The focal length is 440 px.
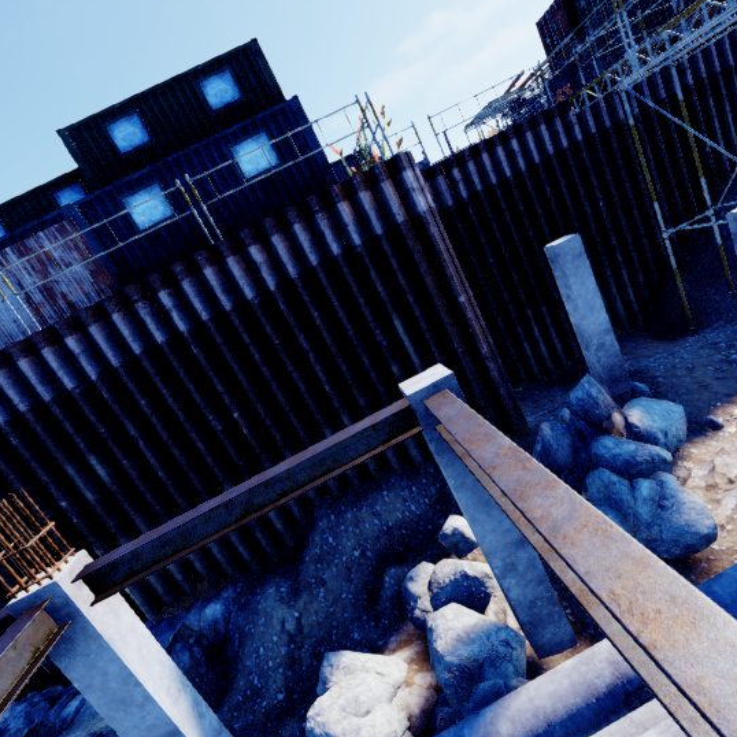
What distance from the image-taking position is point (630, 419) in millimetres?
8200

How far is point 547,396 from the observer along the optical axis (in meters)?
13.3

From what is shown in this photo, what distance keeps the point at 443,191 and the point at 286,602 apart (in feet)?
37.9

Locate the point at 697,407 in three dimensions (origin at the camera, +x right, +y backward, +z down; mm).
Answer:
(7325, -9306, 864)

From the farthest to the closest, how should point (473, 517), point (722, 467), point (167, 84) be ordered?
point (167, 84)
point (722, 467)
point (473, 517)

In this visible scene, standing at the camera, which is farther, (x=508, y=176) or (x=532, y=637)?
(x=508, y=176)

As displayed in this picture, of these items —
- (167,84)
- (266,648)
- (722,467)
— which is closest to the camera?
(722,467)

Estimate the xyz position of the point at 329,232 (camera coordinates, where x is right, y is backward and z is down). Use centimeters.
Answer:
(-77, -913, -280)

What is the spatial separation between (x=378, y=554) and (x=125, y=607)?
196 inches

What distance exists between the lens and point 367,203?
9.10m

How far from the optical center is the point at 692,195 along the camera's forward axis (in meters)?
13.9

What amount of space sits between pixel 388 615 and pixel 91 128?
575 inches

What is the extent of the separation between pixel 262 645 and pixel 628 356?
12.6 m

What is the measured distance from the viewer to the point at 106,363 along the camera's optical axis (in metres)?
9.27

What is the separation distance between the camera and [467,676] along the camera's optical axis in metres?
5.71

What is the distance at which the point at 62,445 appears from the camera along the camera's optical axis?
30.9 feet

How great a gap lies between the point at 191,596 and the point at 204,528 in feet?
20.3

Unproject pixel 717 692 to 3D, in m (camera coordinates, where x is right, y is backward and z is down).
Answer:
(1.12, -1.32, 1.04)

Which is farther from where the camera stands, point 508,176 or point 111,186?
point 508,176

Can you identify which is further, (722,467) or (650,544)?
(722,467)

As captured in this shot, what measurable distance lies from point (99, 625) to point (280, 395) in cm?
515

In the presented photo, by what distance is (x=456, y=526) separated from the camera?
802 centimetres

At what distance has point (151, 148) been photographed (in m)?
13.0
